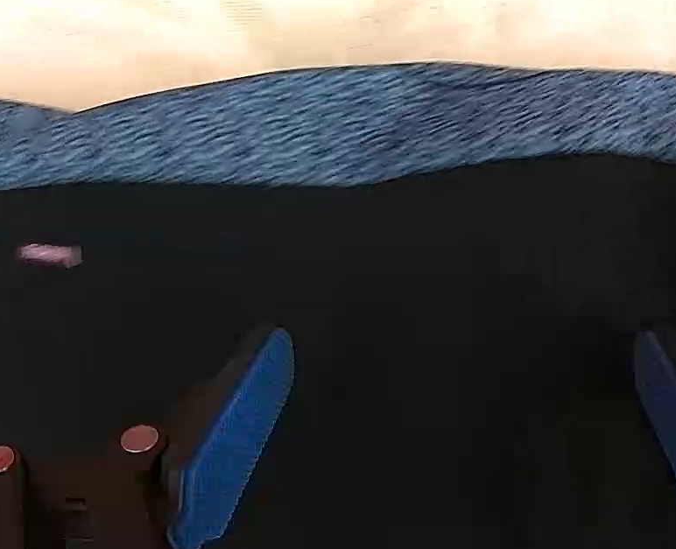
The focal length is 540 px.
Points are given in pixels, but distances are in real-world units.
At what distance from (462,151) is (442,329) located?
0.052 metres

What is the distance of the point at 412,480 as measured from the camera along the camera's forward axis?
0.141 metres

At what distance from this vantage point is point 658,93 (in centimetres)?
13.7

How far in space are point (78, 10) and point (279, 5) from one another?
0.329 feet

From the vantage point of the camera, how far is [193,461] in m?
0.080

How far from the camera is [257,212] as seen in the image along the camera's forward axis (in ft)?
0.536

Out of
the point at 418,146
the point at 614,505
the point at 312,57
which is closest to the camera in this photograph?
the point at 614,505

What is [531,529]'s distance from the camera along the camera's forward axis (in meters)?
0.128

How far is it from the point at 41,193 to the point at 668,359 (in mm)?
200

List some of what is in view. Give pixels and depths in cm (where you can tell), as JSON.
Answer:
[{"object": "cream cloth", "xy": [126, 9], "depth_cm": 20.3}, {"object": "blue-grey patterned band", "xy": [319, 123]}, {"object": "pants", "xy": [424, 341], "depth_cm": 14.8}]

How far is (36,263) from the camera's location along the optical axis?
17.8 centimetres

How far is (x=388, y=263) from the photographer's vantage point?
0.503 ft

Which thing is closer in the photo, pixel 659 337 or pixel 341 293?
pixel 659 337

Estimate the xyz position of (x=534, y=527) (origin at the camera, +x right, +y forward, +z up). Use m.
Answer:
(0.048, 0.128, -0.070)

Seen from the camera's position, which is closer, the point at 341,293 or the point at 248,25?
the point at 341,293

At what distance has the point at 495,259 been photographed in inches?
5.76

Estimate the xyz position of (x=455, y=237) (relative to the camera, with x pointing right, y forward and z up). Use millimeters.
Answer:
(33, 150, 10)

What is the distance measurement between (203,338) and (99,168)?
6.8 cm
